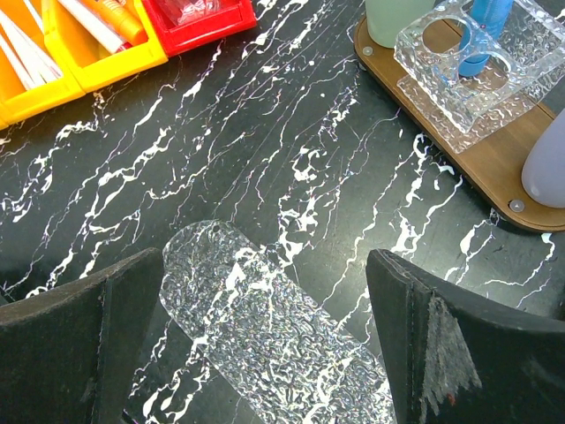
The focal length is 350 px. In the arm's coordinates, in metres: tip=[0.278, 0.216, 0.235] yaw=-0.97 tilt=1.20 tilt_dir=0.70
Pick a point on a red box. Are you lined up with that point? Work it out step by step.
Red box: at (234, 18)
Where the gripper would land if lowered straight down: (320, 295)
Offset right in the picture ≈ -0.085 m
Offset up in the picture ≈ 0.326 m
Picture right, in the arm's axes = (cos(yaw), sin(yaw)) = (cos(-0.97), sin(-0.97)) = (0.565, -0.825)
Picture up, in the arm's axes = (-sin(yaw), cos(yaw)) = (0.825, 0.565)
Move = offset right · picture right + offset up · picture up = -0.085 · (0.565, -0.825) + 0.326 · (0.825, 0.565) = (0.221, 0.254) m
New position = tip + move = (0.278, 0.216) + (0.221, 0.254) = (0.499, 0.470) m
Length of the move = √(0.221² + 0.254²) = 0.337 m
Lined up (within 0.02 m)? 0.337 ≥ 0.02, so no
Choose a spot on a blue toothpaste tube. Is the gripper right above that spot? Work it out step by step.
Blue toothpaste tube: at (471, 66)
Where the gripper would land if lowered straight down: (320, 295)
Offset right in the picture ≈ 0.162 m
Offset up in the picture ≈ 0.208 m
Picture right, in the arm's axes = (cos(yaw), sin(yaw)) = (cos(-0.97), sin(-0.97)) = (0.565, -0.825)
Picture up, in the arm's axes = (-sin(yaw), cos(yaw)) = (0.825, 0.565)
Move = offset right · picture right + offset up · picture up = 0.162 · (0.565, -0.825) + 0.208 · (0.825, 0.565) = (0.263, -0.016) m
New position = tip + move = (0.278, 0.216) + (0.263, -0.016) = (0.541, 0.200) m
Length of the move = √(0.263² + (-0.016)²) = 0.263 m
Lined up (within 0.02 m)? 0.263 ≥ 0.02, so no
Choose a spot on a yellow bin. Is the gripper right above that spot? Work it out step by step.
Yellow bin: at (69, 41)
Where the gripper would land if lowered straight down: (320, 295)
Offset right in the picture ≈ -0.293 m
Offset up in the picture ≈ 0.310 m
Picture right, in the arm's axes = (cos(yaw), sin(yaw)) = (cos(-0.97), sin(-0.97)) = (0.565, -0.825)
Picture up, in the arm's axes = (-sin(yaw), cos(yaw)) = (0.825, 0.565)
Move = offset right · picture right + offset up · picture up = -0.293 · (0.565, -0.825) + 0.310 · (0.825, 0.565) = (0.090, 0.417) m
New position = tip + move = (0.278, 0.216) + (0.090, 0.417) = (0.368, 0.633) m
Length of the move = √(0.090² + 0.417²) = 0.427 m
Lined up (within 0.02 m)? 0.427 ≥ 0.02, so no
